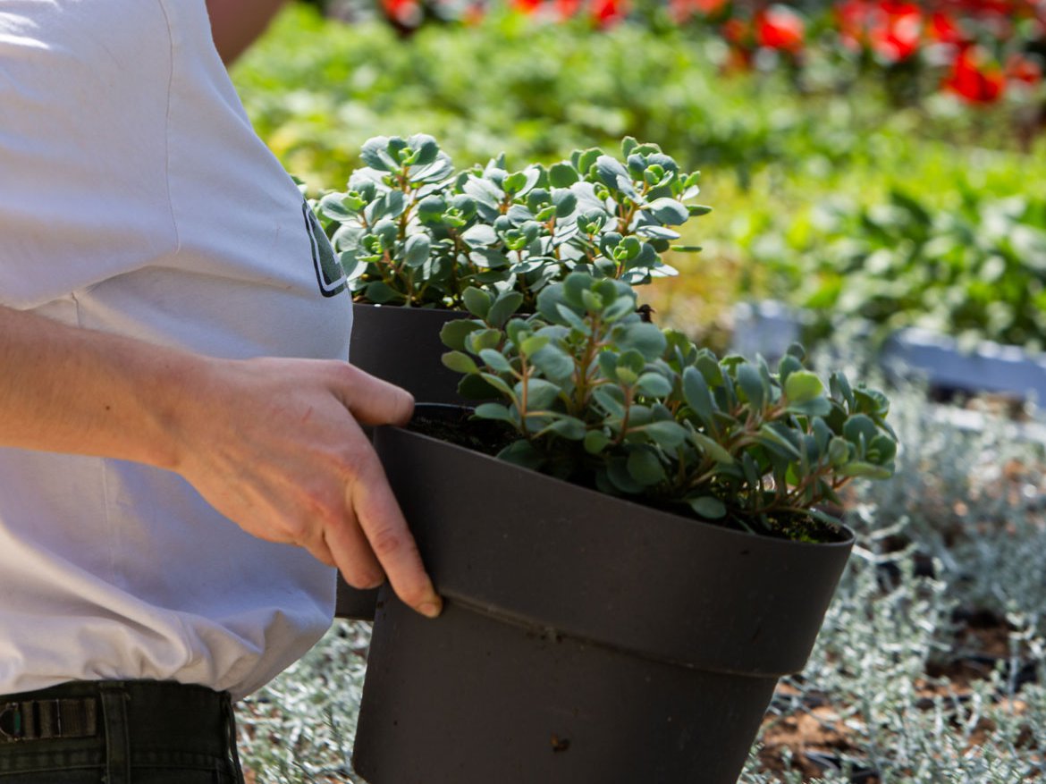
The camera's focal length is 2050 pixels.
Question: What's the distance from my viewpoint to the second plant pot near (407, 369)? Use m. No need to be exact.
Answer: 1.21m, roughly.

Question: How long is it, the sedum plant near (668, 409)? Use m. No need to be exact.
Answer: It comes to about 0.23m.

Question: How far apart, point to point, are the sedum plant near (668, 409) and the second plant pot near (407, 369)? Use m. No need to be exact.
Answer: Looks like 0.23m.

